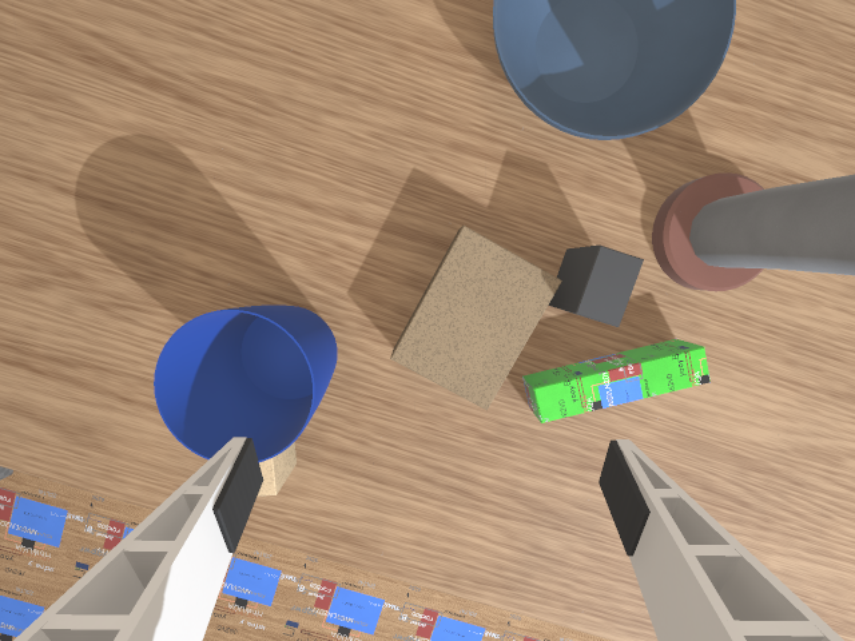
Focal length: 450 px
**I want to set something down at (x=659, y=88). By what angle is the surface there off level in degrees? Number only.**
45

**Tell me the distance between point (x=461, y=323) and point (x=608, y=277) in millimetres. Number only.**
103

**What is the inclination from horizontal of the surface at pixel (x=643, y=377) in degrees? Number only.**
0

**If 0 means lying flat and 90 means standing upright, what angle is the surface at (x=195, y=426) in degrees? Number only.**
88

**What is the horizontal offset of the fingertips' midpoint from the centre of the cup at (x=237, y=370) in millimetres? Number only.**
111

